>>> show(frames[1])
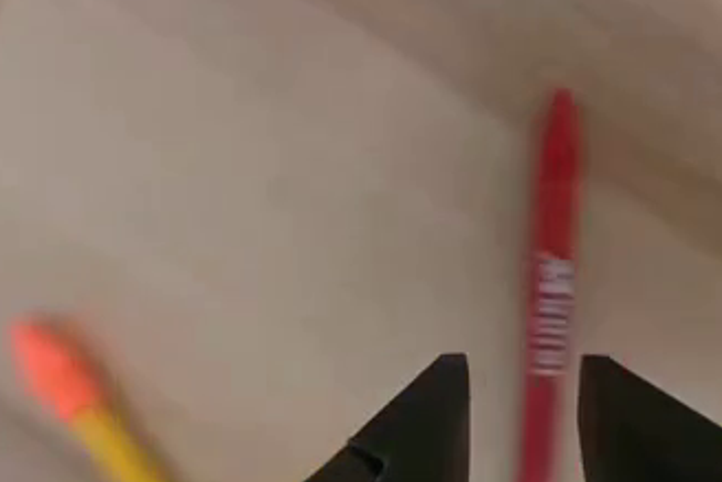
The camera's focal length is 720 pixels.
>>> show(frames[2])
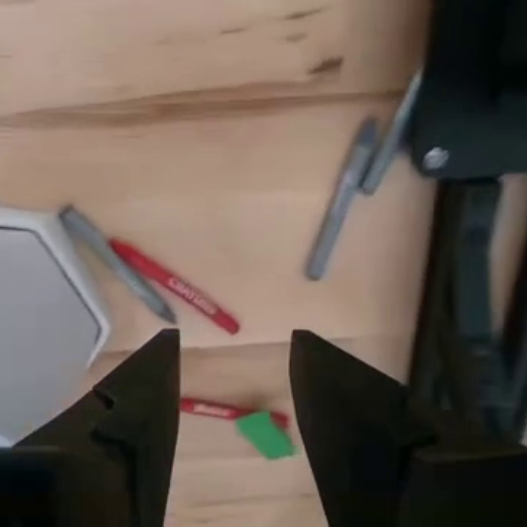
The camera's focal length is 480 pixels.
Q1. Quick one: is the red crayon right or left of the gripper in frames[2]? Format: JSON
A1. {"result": "left"}

